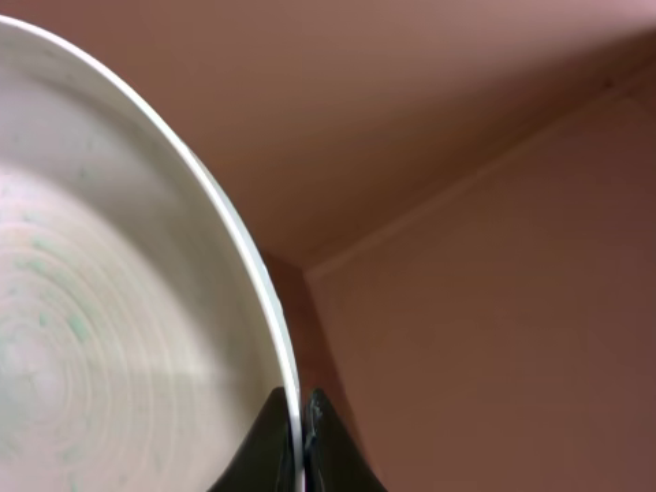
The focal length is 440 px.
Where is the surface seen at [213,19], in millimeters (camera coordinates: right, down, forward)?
(-117, -231, 442)

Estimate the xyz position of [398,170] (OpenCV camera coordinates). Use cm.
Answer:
(11.8, -12.9, 76.4)

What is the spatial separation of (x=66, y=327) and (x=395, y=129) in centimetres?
60.8

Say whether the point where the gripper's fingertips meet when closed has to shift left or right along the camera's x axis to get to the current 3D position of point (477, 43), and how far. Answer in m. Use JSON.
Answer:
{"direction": "right", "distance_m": 0.202}

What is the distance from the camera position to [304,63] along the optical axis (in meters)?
0.526

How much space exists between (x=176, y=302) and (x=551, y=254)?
736mm

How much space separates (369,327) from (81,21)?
25.69 inches

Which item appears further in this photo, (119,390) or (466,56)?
(466,56)

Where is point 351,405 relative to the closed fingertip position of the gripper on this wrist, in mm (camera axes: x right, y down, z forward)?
(49, 255, 717)

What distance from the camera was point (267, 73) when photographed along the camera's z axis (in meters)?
0.519

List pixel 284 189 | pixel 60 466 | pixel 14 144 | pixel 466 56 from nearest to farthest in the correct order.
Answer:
pixel 14 144
pixel 60 466
pixel 466 56
pixel 284 189

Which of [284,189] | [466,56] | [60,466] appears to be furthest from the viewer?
[284,189]

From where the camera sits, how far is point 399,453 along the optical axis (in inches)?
29.56

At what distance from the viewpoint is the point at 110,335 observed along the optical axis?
135 millimetres

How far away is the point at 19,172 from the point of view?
0.422 feet

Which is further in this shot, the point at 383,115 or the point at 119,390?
the point at 383,115

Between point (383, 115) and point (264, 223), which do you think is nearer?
point (383, 115)

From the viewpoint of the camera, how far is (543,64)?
0.670 meters

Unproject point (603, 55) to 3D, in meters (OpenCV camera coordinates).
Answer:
(0.419, -0.292, 0.701)

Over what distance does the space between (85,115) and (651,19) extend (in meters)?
0.827

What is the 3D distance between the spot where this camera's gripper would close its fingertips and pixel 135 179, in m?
0.077

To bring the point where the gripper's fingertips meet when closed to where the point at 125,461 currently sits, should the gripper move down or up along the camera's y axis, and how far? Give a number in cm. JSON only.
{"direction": "down", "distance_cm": 3.7}

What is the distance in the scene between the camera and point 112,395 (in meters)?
0.140

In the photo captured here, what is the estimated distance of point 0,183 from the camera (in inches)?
5.17

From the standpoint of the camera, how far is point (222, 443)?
12.7 centimetres

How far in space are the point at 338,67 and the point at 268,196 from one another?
0.776 ft

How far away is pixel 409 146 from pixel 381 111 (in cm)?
10.4
